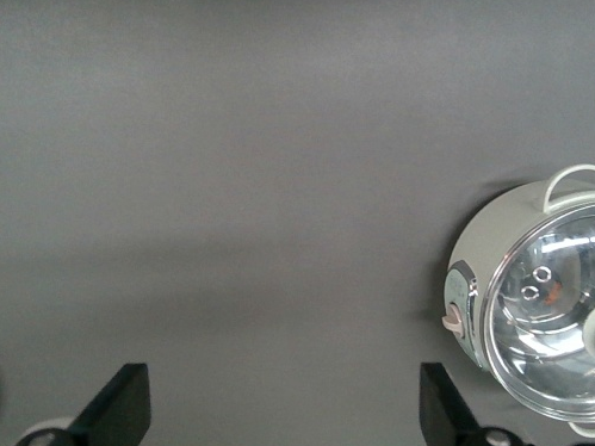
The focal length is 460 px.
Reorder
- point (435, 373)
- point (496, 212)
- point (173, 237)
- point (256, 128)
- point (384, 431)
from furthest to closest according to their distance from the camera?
point (384, 431) > point (173, 237) > point (256, 128) > point (496, 212) > point (435, 373)

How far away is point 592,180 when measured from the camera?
1.822 ft

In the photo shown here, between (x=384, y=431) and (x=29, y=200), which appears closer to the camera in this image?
(x=29, y=200)

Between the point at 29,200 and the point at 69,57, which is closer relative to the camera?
the point at 69,57

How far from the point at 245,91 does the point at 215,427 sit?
461 mm

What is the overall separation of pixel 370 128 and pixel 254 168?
14.7cm

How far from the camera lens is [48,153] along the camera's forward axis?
0.562 meters

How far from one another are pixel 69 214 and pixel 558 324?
1.969 feet

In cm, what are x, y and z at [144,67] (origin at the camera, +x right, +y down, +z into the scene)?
(-17.7, -18.1, 53.5)

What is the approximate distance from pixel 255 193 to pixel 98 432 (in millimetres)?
459

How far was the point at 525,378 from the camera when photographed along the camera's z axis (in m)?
0.490

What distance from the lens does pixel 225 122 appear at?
54.9cm

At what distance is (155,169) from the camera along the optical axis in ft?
1.853

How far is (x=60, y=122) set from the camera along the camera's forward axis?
553mm

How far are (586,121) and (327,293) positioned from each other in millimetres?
379

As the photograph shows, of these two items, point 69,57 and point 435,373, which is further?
point 69,57

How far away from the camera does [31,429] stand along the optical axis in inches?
25.99

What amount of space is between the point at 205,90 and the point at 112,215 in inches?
7.70

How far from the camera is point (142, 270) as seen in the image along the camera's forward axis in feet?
1.960

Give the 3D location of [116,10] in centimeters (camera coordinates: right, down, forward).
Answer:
(-20.6, -24.2, 52.0)

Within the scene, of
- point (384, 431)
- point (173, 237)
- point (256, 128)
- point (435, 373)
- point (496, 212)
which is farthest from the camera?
point (384, 431)

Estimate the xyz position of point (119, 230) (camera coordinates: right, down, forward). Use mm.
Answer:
(-224, 10, 585)

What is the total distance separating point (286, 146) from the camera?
555mm
